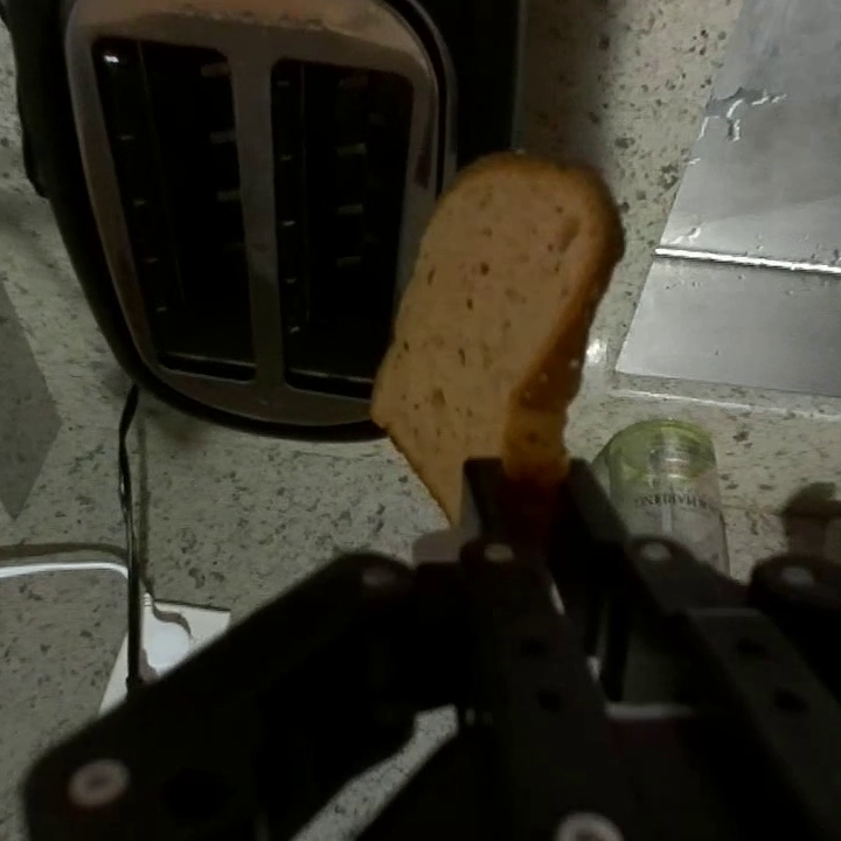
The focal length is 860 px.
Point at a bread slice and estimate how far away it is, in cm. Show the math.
Pixel: (520, 249)
Opposite edges: (448, 516), (537, 159)
Apparent size = √((537 - 448)² + (516 - 159)²) = 368 px
True size ≈ 7.2 cm
Depth = focal length × true size / apparent size = 860 × 7.2 / 368 = 16.8 cm
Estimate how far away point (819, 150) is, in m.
0.61
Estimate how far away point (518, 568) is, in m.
0.12
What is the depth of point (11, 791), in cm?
56.4
